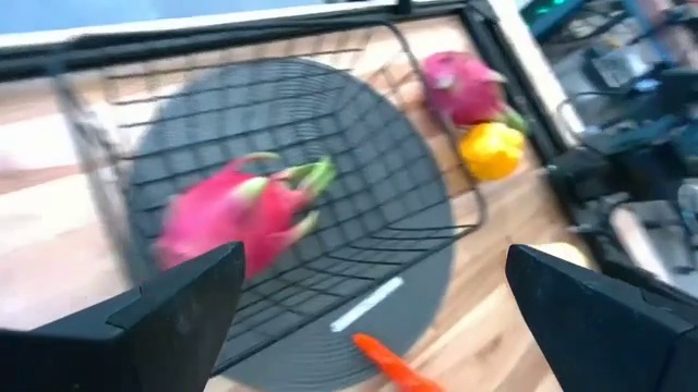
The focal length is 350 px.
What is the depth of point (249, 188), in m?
0.273
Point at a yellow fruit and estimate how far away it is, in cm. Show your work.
Location: (493, 143)
Endpoints: (460, 151), (522, 151)
Apparent size = 522 - 460 = 62 px
Physical size: about 8.0 cm
Distance from the camera = focal length * physical size / apparent size = 350 * 8.0 / 62 = 45.2 cm
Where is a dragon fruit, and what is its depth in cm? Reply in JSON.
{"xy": [241, 206], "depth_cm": 26.8}
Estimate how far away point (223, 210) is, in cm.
26.5
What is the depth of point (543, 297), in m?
0.090
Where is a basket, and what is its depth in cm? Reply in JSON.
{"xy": [299, 96], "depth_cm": 42.3}
